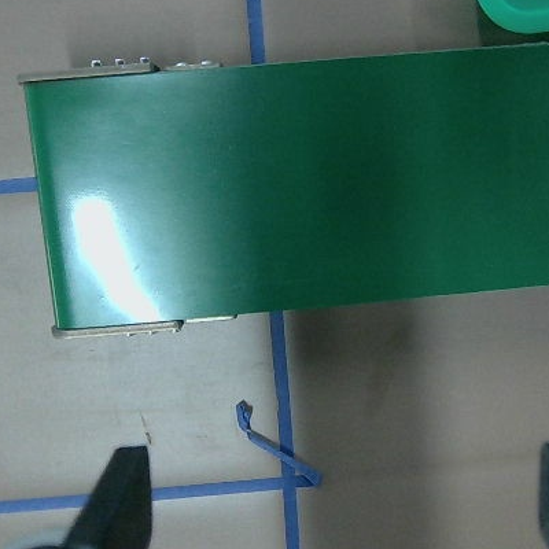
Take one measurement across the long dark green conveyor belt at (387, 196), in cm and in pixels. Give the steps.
Physical span ≈ 14.6 cm
Edge pixels: (378, 57), (394, 298)
Span in the image = √((394 - 378)² + (298 - 57)²) = 242 px
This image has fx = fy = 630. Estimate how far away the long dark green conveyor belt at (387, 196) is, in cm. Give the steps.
Distance from the camera = focal length · physical span / span in the image = 630 · 14.6 / 242 = 38.0 cm
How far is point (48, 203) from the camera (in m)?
0.379
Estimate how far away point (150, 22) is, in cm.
43.8
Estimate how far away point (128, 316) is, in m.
0.387
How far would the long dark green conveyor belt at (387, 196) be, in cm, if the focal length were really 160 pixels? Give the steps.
Distance from the camera = focal length · physical span / span in the image = 160 · 14.6 / 242 = 9.7 cm
